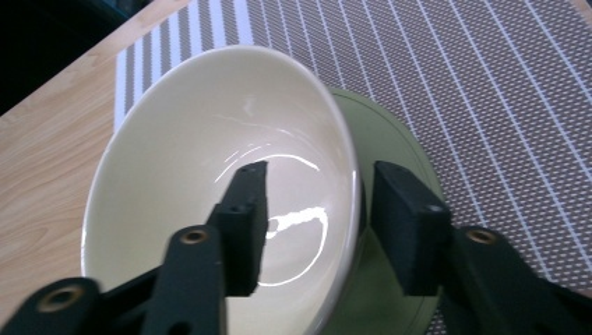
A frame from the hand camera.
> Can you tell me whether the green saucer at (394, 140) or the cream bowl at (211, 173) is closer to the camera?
It looks like the green saucer is nearer.
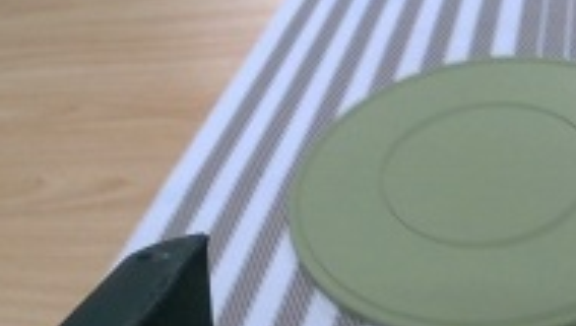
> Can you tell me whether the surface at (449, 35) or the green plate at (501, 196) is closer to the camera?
It looks like the green plate at (501, 196) is nearer.
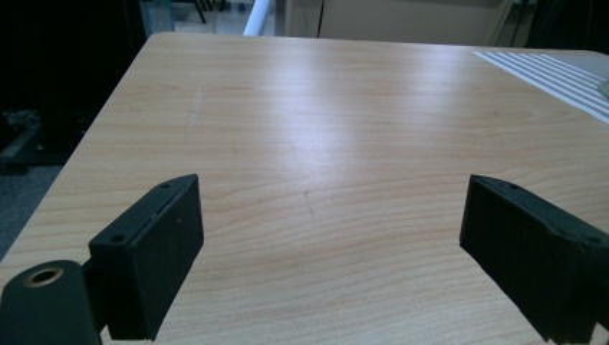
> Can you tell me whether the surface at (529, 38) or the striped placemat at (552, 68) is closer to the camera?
It looks like the striped placemat at (552, 68) is nearer.
